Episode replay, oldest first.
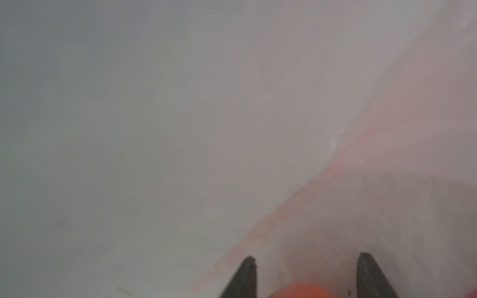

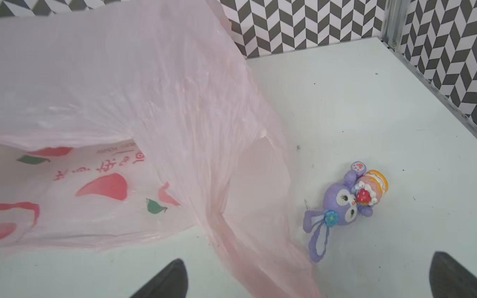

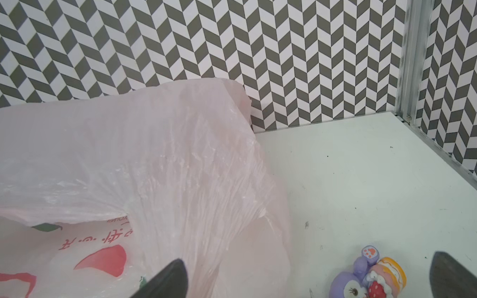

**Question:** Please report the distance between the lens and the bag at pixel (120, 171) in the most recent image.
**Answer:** 18.0 centimetres

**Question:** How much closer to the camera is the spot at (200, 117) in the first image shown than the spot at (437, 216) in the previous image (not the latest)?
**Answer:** 4.4 centimetres

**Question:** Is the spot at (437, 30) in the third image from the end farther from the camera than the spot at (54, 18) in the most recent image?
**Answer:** no

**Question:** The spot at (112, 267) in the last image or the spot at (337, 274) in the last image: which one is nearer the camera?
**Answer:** the spot at (337, 274) in the last image

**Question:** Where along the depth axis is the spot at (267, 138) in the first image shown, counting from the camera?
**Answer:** 12.9 centimetres

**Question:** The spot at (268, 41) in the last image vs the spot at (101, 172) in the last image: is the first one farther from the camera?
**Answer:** yes

